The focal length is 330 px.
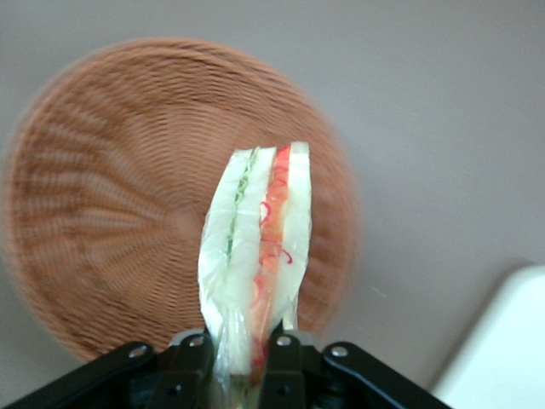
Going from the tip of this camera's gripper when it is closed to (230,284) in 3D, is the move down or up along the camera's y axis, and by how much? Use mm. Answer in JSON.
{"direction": "up", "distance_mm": 23}

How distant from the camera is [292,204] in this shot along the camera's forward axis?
0.152 metres

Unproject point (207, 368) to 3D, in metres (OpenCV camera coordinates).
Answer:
(-0.022, 0.051, 0.105)

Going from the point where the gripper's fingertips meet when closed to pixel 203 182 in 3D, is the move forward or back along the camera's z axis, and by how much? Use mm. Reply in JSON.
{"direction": "forward", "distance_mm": 144}

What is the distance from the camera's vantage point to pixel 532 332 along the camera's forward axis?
31.8cm

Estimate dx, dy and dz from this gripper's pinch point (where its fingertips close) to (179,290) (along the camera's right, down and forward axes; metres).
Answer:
(-0.081, 0.027, 0.157)

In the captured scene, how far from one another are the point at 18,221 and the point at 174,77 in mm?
183

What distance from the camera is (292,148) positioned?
171mm

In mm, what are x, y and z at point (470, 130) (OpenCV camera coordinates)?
(178, -71, 299)

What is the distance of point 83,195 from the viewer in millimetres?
314

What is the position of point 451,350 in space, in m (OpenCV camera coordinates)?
(0.176, 0.141, 0.327)

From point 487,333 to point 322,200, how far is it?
21.8 cm

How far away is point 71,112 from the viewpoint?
277mm

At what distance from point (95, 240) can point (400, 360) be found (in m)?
0.325

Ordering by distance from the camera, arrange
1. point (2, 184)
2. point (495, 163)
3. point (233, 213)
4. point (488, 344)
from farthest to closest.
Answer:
point (488, 344) → point (495, 163) → point (2, 184) → point (233, 213)

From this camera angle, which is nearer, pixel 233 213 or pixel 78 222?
pixel 233 213

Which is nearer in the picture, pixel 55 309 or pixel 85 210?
pixel 55 309

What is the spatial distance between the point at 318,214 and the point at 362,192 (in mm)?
59

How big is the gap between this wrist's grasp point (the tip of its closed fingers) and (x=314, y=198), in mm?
139

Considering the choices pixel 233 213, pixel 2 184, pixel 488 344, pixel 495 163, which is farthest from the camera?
pixel 488 344

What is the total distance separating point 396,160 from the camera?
0.306 m

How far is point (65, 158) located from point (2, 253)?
13.5 cm

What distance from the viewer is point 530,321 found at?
31.6 centimetres

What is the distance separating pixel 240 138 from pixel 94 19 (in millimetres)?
176

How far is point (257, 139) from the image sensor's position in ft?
0.979

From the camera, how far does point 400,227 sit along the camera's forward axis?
1.030 feet

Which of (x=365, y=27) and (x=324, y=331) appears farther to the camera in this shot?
(x=324, y=331)
